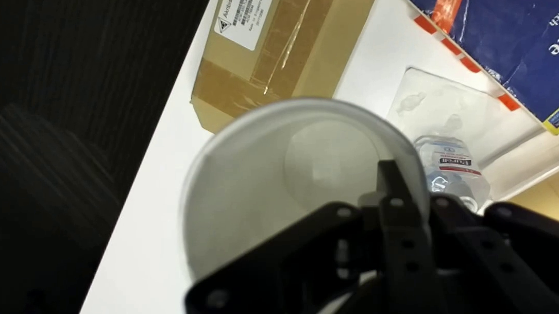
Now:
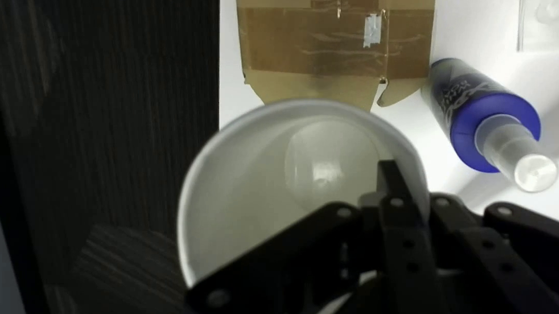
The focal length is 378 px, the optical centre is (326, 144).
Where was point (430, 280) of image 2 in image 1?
on the gripper
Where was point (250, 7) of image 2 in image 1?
[210, 61]
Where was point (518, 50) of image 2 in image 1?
hidden
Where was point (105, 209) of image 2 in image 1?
[26, 94]
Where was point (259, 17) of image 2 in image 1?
[214, 70]
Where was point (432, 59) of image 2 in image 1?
hidden
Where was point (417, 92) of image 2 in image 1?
hidden
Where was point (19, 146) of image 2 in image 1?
out of view
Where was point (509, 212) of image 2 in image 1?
on the gripper
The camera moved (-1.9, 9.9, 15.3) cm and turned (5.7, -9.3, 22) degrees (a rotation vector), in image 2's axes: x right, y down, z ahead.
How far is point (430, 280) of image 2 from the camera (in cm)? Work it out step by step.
In image 1: it moves with the camera, so can't triangulate
Depth ~ 8.3 cm
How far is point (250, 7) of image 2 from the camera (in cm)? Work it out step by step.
In image 1: (210, 61)
Lens distortion: small
Without the rotation = (210, 61) rotated by (-5.7, 9.3, -22) degrees = (260, 137)
Shift in y = 137 - 7 = 130 px
Pixels from centre = 137 - 144 = -7 px
Depth = (focal length * move down - pixels from centre * move ahead) / shift = (378 * 9.9 - (-7) * 15.3) / 130 = (3742.2 - (-107.1)) / 130 = 3849.3 / 130 = 29.6 cm
